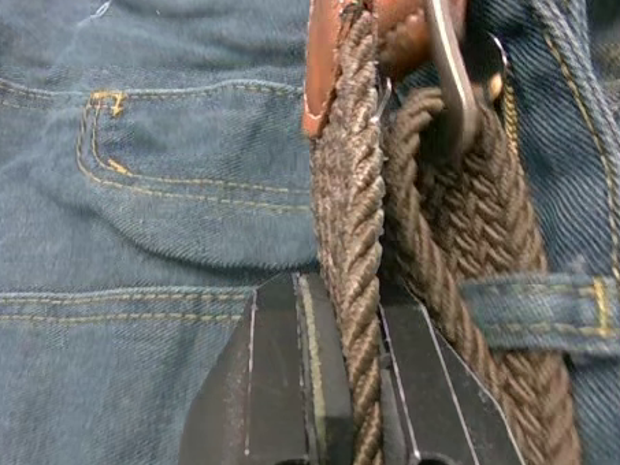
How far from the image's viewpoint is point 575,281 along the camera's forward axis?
0.095 m

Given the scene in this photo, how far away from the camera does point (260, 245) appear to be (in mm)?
158

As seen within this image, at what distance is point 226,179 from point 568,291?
0.355ft

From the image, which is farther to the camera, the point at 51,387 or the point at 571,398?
the point at 51,387

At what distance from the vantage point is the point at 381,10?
0.297 ft

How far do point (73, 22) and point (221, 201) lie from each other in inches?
5.17

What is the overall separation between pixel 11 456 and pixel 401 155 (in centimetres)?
14.7

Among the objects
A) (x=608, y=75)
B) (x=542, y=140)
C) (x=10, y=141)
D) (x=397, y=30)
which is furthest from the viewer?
(x=10, y=141)

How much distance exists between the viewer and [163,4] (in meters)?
0.225

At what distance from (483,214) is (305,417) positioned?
0.166 feet

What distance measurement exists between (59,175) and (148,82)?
0.048 meters

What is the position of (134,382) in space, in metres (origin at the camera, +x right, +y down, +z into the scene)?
(-0.050, 0.043, 0.152)

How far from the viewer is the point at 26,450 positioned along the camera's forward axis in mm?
154

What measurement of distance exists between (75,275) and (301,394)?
0.139 meters

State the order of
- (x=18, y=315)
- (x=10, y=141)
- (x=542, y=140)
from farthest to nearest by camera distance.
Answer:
(x=10, y=141) > (x=18, y=315) > (x=542, y=140)

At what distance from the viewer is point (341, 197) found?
7.7cm

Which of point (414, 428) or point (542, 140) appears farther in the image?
point (542, 140)

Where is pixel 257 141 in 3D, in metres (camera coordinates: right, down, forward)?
(-0.017, -0.029, 0.173)

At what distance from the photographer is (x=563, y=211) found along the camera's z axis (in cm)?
10.6

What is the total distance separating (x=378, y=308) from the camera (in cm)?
7.3

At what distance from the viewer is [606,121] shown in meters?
0.108

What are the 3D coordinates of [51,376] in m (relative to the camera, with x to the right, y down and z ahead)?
(-0.080, 0.044, 0.163)

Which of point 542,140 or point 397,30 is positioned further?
point 542,140
